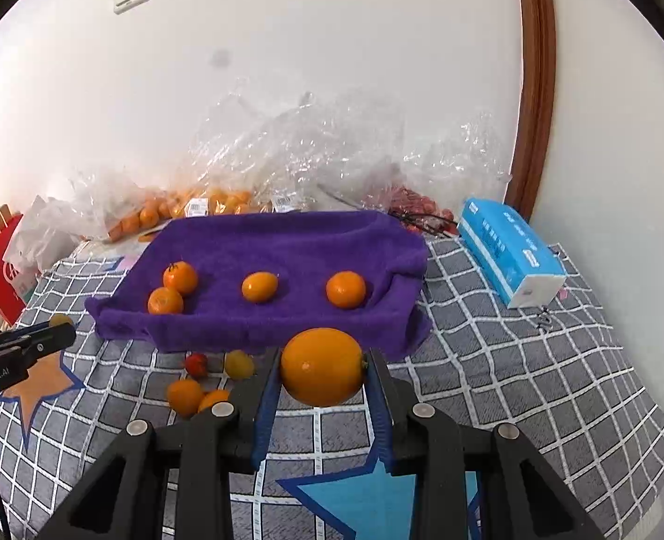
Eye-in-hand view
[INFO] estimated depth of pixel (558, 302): 30.1 cm.
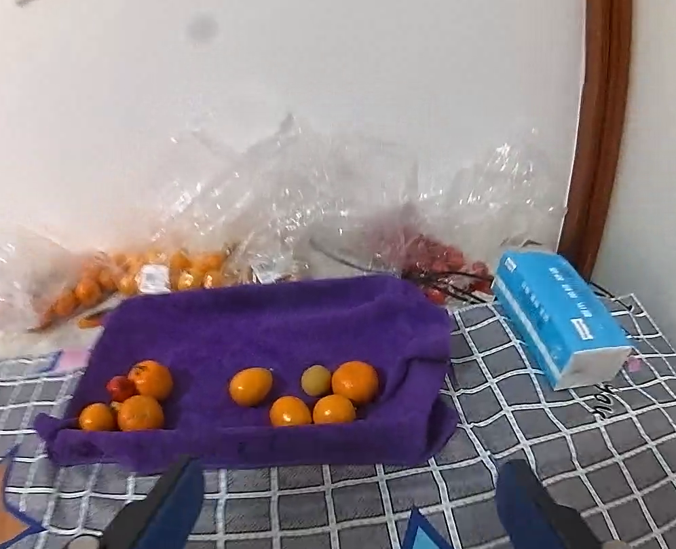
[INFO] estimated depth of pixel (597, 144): 54.7 cm.
